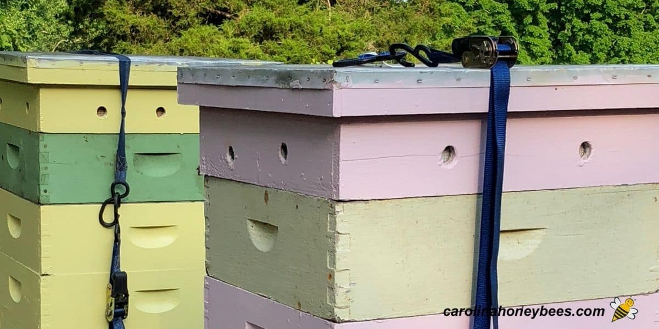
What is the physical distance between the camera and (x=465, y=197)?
135cm

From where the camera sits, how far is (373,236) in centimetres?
128

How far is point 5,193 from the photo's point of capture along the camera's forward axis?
2494 mm

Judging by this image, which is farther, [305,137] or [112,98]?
[112,98]

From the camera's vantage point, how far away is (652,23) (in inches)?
753

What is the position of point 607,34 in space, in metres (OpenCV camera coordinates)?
(6.27, -2.93, 18.55)

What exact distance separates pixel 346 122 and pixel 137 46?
9642 millimetres

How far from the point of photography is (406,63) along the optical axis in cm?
162

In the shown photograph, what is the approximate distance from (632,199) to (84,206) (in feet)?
4.89

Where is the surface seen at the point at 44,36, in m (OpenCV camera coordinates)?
(-6.00, -2.70, 17.31)

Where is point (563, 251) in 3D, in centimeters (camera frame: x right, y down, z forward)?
(41, 15, 143)

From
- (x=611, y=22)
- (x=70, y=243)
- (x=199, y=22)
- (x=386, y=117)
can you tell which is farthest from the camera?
(x=611, y=22)

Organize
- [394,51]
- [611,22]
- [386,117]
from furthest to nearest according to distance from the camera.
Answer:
1. [611,22]
2. [394,51]
3. [386,117]

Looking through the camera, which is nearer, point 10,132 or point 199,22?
point 10,132

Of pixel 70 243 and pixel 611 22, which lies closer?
pixel 70 243

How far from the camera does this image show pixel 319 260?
1.31m

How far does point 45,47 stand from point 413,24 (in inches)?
349

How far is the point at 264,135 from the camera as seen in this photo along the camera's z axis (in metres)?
1.44

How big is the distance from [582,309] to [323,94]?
0.64 metres

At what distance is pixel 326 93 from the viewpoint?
1.19 meters

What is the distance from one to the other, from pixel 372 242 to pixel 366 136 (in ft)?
0.55

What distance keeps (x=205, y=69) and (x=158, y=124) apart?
822 millimetres

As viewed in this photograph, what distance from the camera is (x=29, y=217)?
2.31 metres
